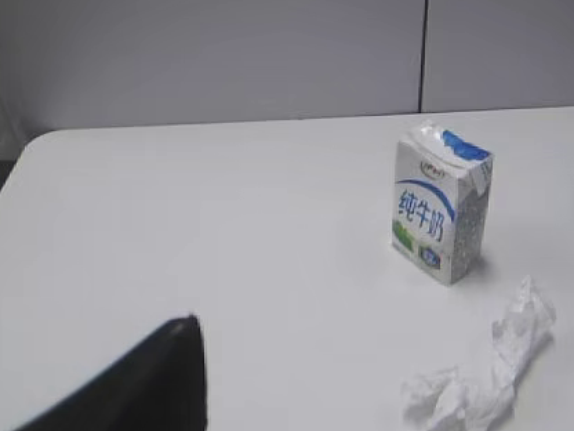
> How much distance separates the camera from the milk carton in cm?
46.0
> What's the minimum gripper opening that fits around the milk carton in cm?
6.8
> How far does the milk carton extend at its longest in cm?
10.9
